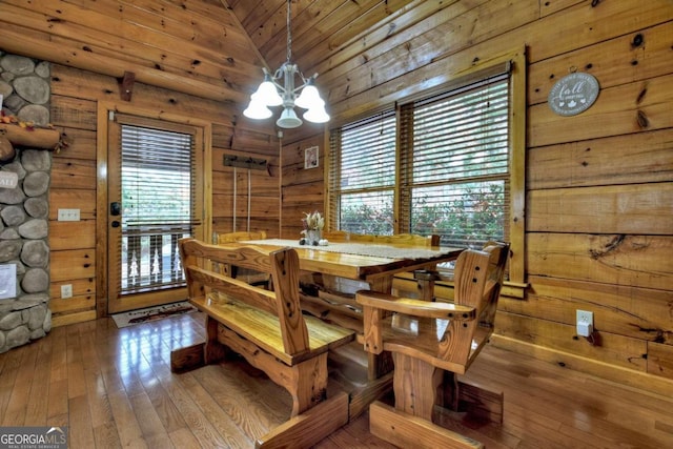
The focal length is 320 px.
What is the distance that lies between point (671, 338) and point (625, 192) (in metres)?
0.81

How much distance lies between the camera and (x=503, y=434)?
145 cm

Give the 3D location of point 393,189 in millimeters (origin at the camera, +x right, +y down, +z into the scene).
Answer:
(535, -324, 3008)

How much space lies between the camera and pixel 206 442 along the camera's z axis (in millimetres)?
1409

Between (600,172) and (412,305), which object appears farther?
(600,172)

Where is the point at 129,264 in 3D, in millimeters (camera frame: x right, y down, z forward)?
(-2129, 412, 3322)

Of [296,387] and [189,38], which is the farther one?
[189,38]

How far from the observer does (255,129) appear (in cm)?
417

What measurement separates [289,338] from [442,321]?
2.57 feet

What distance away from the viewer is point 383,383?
171 centimetres

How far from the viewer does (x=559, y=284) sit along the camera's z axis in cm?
209

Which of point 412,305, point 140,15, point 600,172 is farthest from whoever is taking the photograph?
point 140,15

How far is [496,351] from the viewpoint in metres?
2.32

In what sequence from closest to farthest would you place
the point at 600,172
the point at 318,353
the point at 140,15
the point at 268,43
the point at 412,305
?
the point at 412,305
the point at 318,353
the point at 600,172
the point at 140,15
the point at 268,43

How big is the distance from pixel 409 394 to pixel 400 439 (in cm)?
19

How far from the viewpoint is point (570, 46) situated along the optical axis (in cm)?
201

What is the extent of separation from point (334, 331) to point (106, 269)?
276cm

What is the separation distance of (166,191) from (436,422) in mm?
3329

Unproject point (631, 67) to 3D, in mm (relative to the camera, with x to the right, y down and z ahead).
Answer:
(1664, -884, 1818)

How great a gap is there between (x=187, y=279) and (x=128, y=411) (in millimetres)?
733

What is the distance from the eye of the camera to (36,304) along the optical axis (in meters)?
2.54

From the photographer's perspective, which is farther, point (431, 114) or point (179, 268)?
point (179, 268)

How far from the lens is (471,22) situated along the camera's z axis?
245cm
